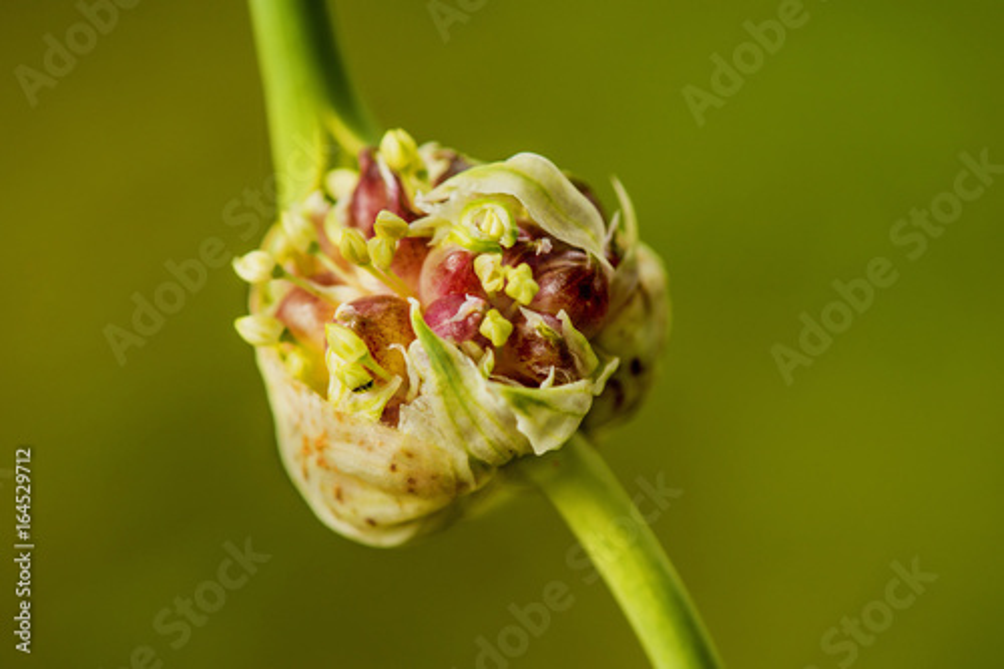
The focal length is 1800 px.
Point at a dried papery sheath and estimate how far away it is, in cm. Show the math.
Position in the image: (444, 328)
Edges: (276, 420), (633, 228)
Apparent span = √((633 − 276)² + (420 − 228)²) = 405 px
Actual span ≈ 3.0 cm
Depth = focal length × actual span ÷ apparent span = 1800 × 3.0 ÷ 405 = 13.3 cm
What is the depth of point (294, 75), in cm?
13.8
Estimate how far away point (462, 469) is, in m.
0.132
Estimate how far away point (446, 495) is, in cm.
13.3
